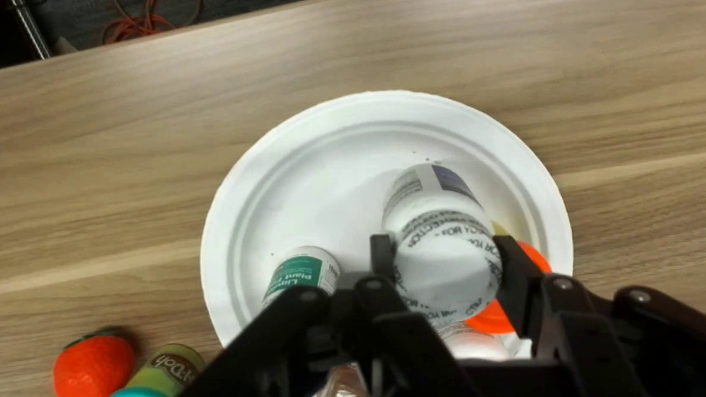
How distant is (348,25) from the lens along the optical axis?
23.5cm

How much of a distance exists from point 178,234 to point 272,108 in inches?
3.96

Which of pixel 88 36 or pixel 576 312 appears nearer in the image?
pixel 576 312

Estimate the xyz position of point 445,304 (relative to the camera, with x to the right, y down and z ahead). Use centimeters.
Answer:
(3.4, 3.9, 15.9)

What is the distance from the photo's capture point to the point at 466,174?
0.25m

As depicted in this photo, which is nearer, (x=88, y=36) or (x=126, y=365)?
(x=126, y=365)

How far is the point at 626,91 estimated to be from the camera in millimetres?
240

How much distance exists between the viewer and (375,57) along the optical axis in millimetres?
240

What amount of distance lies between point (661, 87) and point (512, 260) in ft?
0.56

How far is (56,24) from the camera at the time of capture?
1297mm

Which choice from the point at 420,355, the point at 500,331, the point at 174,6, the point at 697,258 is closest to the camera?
the point at 420,355

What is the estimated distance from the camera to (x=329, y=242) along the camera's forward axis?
0.893 ft

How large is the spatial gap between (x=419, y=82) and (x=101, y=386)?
0.26 metres

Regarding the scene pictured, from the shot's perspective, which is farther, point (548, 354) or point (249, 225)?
point (249, 225)

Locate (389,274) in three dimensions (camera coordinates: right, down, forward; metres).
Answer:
(0.012, 0.024, 0.135)

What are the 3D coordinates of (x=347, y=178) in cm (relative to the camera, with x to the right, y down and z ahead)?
(-0.3, -1.2, 25.8)

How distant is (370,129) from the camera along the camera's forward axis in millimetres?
235

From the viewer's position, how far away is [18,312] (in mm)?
295

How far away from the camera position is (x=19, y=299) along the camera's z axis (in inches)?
11.51

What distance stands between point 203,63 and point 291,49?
0.162ft

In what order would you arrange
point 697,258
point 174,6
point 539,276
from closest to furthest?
point 539,276 < point 697,258 < point 174,6

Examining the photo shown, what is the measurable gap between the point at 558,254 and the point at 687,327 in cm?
15.5

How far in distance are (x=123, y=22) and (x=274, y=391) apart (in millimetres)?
1465
